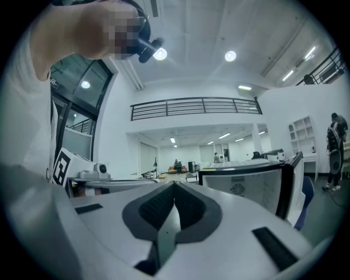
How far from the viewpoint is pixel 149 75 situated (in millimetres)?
3171

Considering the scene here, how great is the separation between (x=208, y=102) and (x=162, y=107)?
6.631 feet

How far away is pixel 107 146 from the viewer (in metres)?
2.009

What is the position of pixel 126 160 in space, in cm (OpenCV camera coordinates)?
(-195.6, 76.7, 294.8)

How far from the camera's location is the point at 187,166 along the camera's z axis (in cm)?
712.0

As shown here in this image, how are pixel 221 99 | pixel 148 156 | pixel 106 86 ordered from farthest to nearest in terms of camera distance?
pixel 148 156 > pixel 221 99 > pixel 106 86

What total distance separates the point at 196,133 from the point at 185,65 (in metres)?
3.310

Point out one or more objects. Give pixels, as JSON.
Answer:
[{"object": "fridge", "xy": [249, 188]}]

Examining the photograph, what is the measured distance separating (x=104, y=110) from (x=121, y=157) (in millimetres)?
1673

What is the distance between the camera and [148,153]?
18.517 ft

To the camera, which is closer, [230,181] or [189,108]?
[230,181]

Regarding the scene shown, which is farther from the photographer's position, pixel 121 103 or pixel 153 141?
pixel 153 141

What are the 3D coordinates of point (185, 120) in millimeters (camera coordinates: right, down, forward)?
(337, -732, 2932)

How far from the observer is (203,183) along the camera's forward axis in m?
0.390

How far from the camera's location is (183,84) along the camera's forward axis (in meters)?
3.562

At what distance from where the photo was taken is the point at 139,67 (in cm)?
268.2

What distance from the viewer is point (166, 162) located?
721.7 cm

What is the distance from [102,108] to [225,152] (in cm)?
863.8
